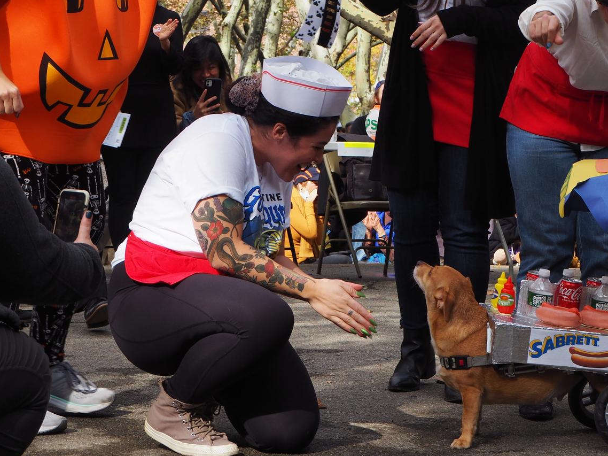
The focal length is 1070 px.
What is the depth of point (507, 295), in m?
3.77
